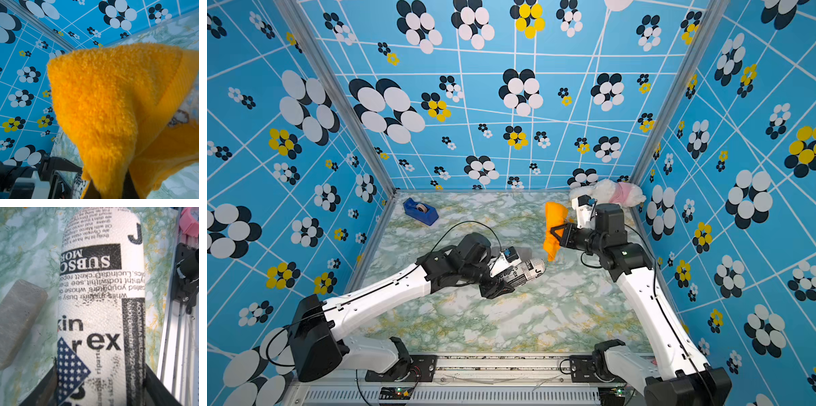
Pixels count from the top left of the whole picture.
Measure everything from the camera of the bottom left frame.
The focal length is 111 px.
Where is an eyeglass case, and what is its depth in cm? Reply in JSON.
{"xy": [100, 284], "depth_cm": 6.9}
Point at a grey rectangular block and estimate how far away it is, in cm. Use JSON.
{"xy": [6, 325], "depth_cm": 21.7}
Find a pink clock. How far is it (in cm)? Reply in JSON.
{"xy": [196, 219], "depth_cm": 39.7}
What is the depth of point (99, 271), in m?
0.070
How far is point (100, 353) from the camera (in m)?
0.066
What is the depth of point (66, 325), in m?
0.071
